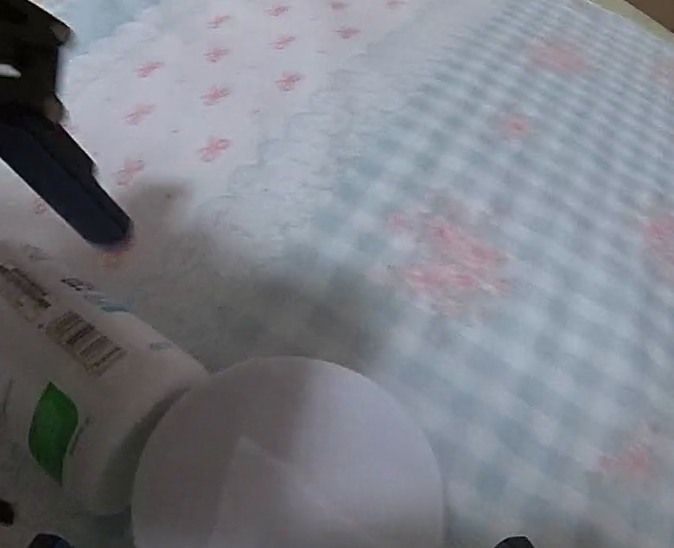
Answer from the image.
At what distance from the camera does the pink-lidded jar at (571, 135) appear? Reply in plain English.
I can't find the pink-lidded jar in this picture.
